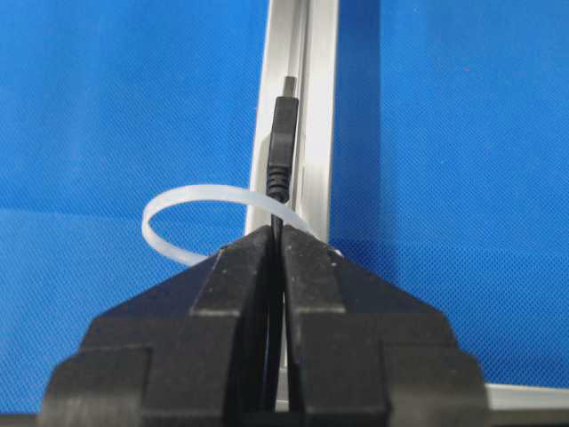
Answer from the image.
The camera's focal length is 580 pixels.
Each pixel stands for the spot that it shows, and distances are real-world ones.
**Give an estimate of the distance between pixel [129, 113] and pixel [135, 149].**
0.019 meters.

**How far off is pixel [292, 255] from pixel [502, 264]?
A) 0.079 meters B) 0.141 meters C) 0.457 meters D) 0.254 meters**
B) 0.141 meters

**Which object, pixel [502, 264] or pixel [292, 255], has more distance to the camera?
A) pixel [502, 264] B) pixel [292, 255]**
A) pixel [502, 264]

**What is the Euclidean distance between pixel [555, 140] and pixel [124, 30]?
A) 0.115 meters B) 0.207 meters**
B) 0.207 meters

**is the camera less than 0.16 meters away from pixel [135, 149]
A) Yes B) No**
B) No

